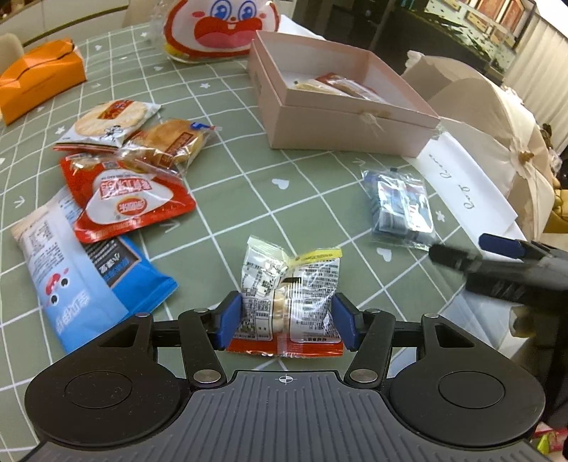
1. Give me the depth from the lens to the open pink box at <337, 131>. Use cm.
About 25.1 centimeters.
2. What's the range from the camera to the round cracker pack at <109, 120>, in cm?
The camera is 20.6 centimeters from the round cracker pack at <109, 120>.
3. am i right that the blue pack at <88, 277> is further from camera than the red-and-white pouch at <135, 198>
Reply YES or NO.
NO
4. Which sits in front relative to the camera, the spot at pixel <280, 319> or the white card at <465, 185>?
The spot at pixel <280, 319> is closer.
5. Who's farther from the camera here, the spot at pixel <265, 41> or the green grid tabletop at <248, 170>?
The spot at pixel <265, 41>, I'd say.
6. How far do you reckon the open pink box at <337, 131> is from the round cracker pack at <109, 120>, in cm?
It's about 23.3 centimeters.
